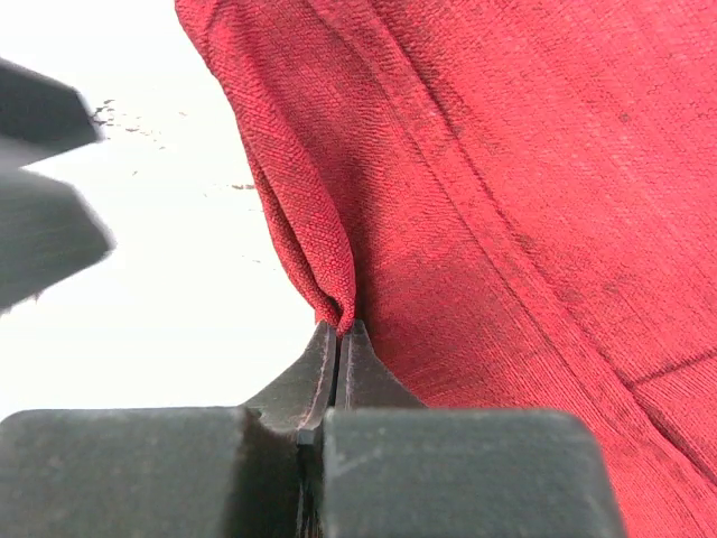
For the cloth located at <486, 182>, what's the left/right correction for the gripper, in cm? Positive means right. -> 3.9
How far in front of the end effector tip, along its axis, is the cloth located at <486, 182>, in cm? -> 1.1
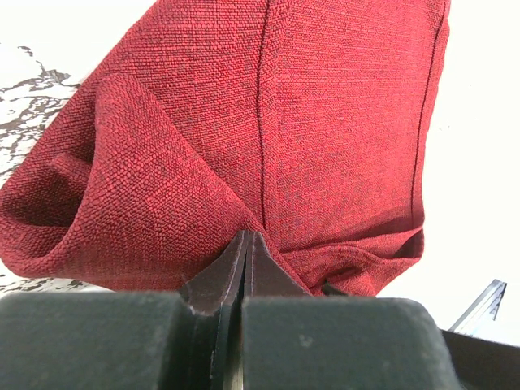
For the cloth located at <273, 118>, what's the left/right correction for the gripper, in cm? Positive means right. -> 1.2
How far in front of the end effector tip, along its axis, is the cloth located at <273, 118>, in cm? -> 4.2
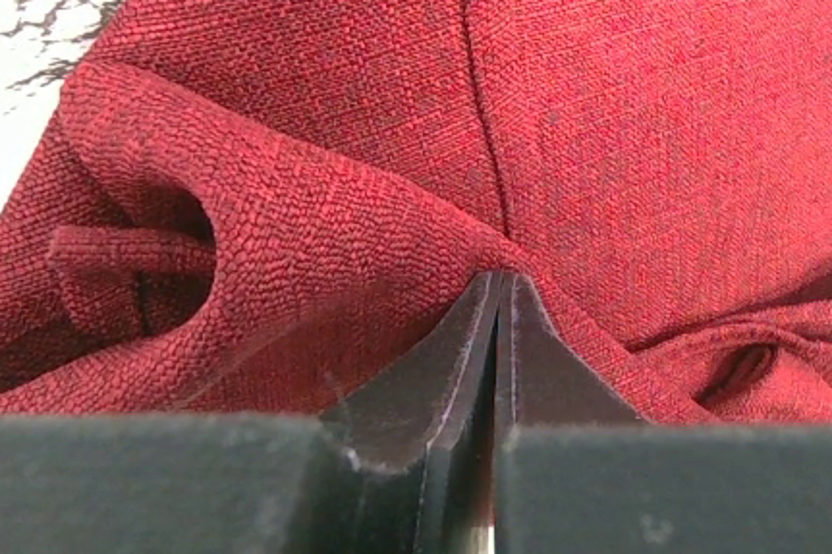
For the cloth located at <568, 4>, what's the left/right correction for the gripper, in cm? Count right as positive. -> 1.3
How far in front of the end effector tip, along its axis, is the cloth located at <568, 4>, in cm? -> 4.2
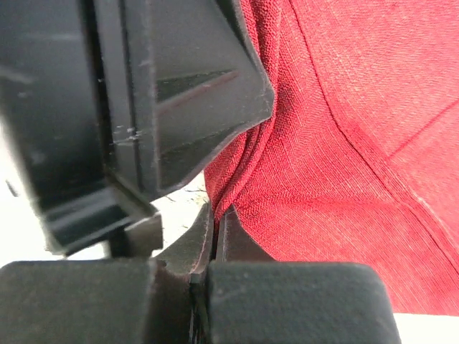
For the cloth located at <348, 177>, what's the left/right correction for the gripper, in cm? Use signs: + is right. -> 6.9
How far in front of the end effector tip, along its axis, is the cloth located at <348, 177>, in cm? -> 1.5
